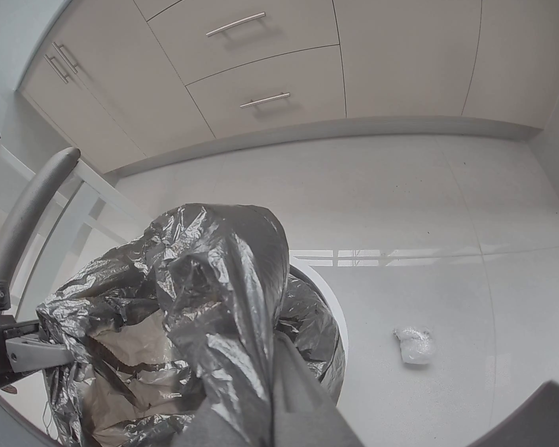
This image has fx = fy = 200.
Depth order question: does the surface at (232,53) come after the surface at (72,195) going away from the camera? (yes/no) Yes
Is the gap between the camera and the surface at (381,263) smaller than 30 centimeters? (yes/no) No
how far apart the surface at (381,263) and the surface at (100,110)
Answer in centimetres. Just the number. 106.7
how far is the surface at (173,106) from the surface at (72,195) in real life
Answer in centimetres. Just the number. 48.3
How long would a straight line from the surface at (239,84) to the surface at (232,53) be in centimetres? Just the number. 9.3
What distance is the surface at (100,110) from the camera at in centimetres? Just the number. 54.9
